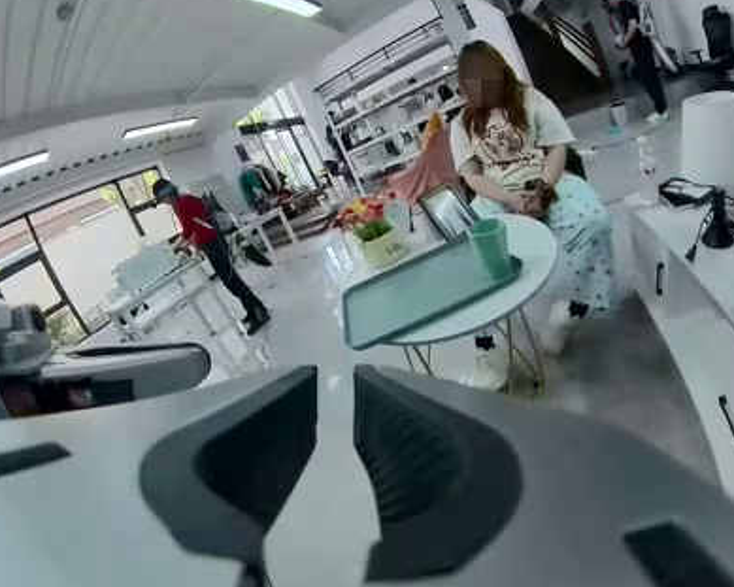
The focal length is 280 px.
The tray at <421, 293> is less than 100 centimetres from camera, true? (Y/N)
Y.
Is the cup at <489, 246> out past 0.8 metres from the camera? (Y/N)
N.
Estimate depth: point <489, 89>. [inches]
35.4 inches.
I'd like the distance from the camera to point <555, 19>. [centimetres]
319.8 centimetres.
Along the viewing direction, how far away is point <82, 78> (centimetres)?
137.4 centimetres.
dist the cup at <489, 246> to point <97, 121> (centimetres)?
422.5 centimetres.
